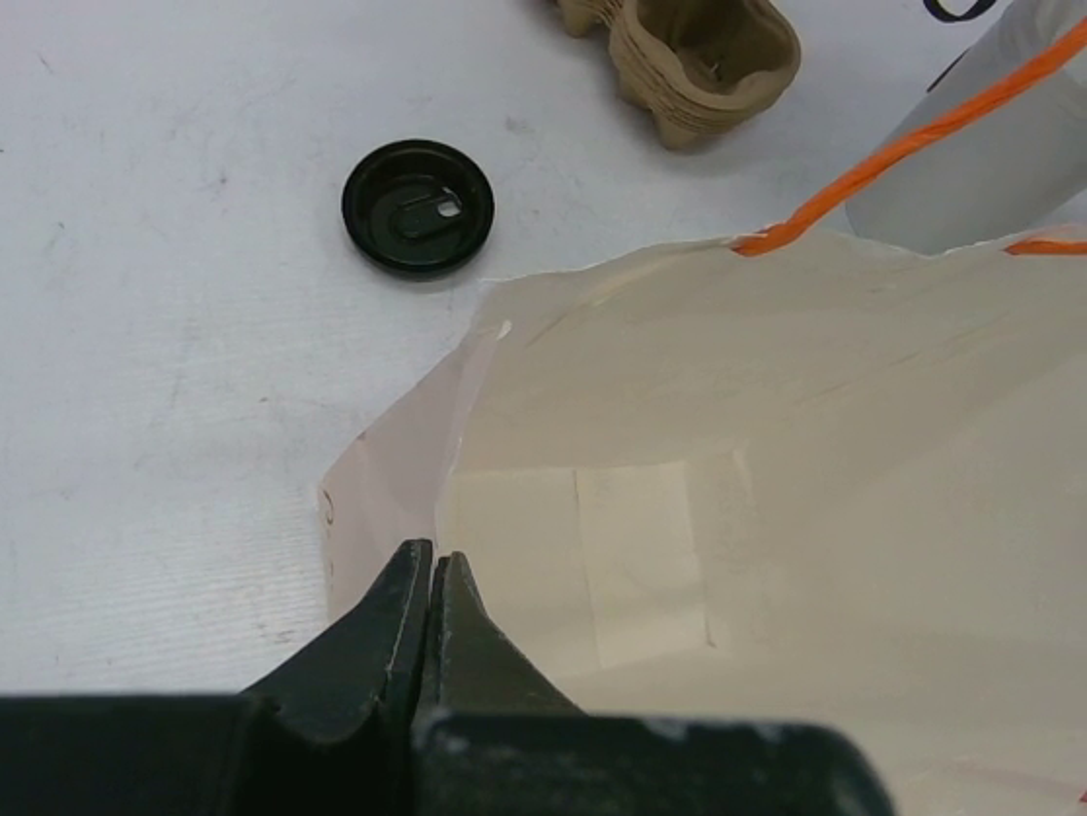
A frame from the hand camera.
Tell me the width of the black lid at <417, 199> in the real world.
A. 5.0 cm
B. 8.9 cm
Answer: B
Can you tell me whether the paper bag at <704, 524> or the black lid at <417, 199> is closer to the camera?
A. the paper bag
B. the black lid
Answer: A
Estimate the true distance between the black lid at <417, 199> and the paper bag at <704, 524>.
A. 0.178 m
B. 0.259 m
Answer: B
